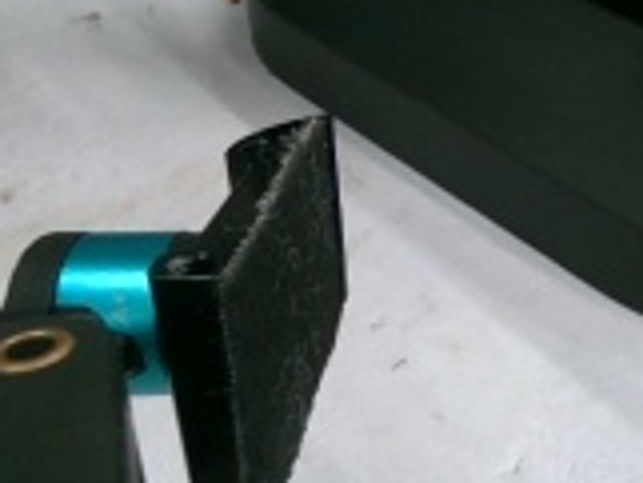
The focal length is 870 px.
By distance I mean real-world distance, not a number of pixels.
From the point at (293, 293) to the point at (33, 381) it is 3 centimeters.
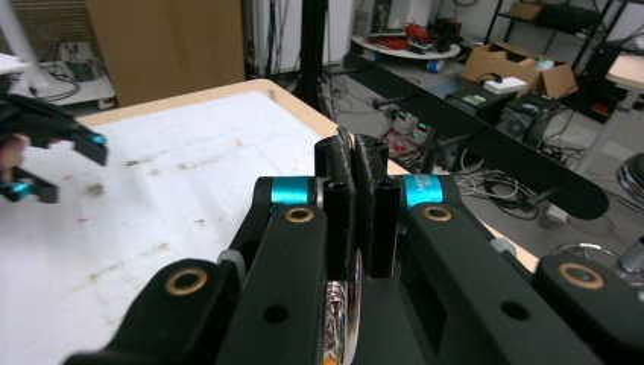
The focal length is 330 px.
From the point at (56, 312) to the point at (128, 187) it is 18 centimeters.
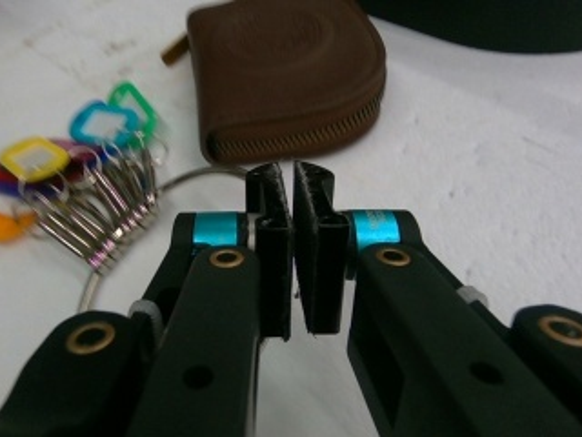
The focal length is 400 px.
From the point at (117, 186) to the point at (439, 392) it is 14 centimeters.
